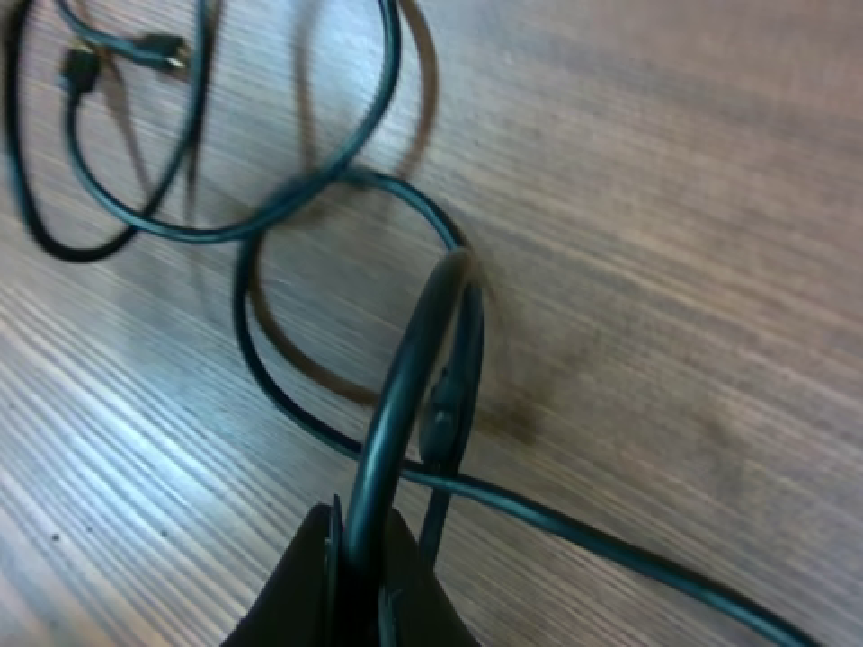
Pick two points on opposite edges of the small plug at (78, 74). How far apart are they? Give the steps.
Physical size ≈ 2.4 cm
Opposite edges: (71, 98), (88, 46)
Size in pixels = √((88 - 71)² + (98 - 46)²) = 55 px
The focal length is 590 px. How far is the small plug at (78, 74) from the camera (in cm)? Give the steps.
Depth = focal length · physical size / size in pixels = 590 · 2.4 / 55 = 25.7 cm
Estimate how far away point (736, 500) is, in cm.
16.2
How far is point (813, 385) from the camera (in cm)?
15.5
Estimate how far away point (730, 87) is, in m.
0.161
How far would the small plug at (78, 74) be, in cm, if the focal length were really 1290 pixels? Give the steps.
Depth = focal length · physical size / size in pixels = 1290 · 2.4 / 55 = 56.3 cm
